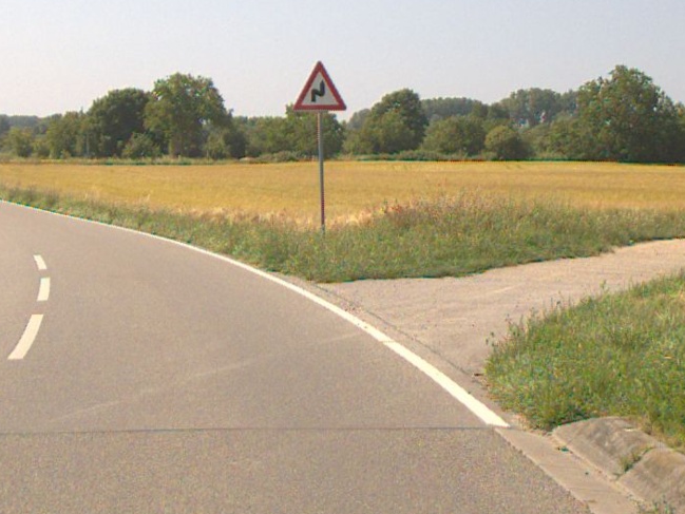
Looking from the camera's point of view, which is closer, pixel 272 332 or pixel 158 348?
pixel 158 348

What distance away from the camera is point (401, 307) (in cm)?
1713

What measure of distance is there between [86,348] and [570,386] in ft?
16.8

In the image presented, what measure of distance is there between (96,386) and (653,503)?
197 inches

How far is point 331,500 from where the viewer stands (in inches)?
305

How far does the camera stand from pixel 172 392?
11.2 meters

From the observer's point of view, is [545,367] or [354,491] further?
[545,367]

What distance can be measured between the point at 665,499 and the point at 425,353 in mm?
5778

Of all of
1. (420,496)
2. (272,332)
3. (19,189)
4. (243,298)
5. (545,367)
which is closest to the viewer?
(420,496)

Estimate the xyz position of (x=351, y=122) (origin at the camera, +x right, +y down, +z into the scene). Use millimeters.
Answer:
(149, -1984, 26325)

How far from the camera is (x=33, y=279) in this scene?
22.7m

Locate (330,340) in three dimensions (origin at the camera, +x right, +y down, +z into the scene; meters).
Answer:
(-0.10, 0.66, 14.37)

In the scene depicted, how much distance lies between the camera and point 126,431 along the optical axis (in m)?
9.68

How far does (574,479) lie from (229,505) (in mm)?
1749

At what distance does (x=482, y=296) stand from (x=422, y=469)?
9.61 meters

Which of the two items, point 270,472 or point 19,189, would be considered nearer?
point 270,472

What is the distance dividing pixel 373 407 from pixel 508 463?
6.74 feet

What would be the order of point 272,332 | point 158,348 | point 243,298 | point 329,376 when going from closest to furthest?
point 329,376, point 158,348, point 272,332, point 243,298

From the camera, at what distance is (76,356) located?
1342cm

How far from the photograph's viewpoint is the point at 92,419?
10068 mm

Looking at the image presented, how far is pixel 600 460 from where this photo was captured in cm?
878

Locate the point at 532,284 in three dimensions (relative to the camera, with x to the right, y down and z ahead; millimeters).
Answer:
(2092, 289, 18873)

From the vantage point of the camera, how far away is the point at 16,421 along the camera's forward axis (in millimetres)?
10060
